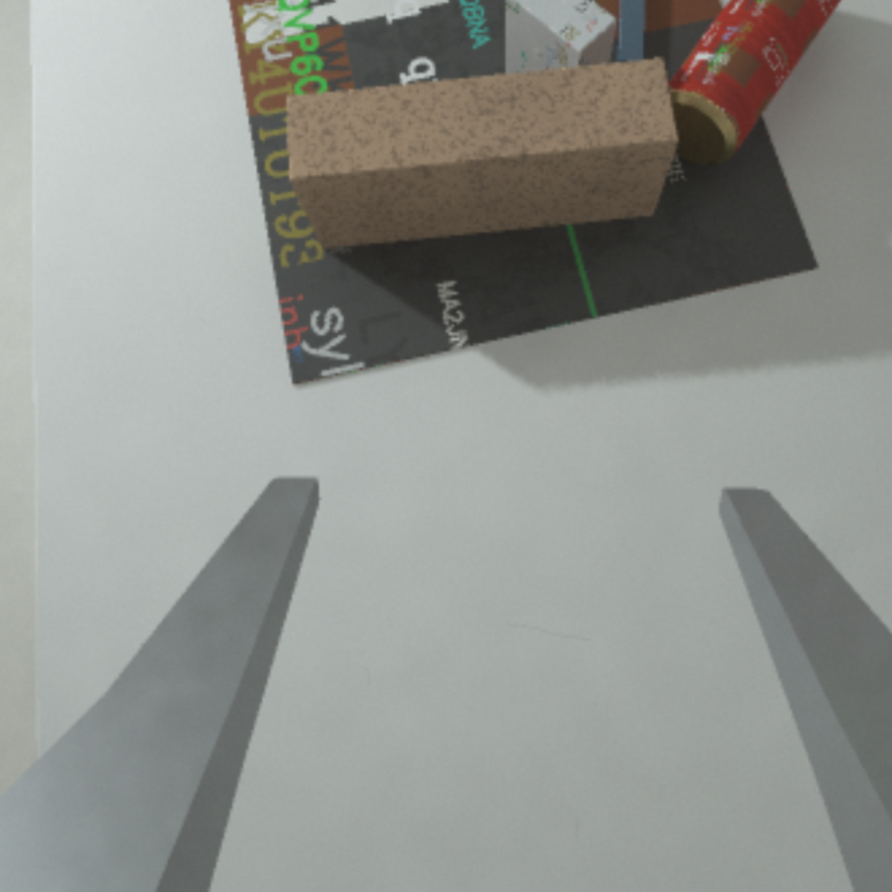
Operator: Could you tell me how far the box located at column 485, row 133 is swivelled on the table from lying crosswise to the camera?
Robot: About 5 deg.
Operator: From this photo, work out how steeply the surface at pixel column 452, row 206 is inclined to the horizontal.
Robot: About 90 deg.
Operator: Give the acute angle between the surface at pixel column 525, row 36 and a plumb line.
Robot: About 0 deg.
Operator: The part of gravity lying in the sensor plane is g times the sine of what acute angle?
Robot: About 14 deg.
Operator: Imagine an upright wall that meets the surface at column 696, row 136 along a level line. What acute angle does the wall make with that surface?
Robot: About 0 deg.
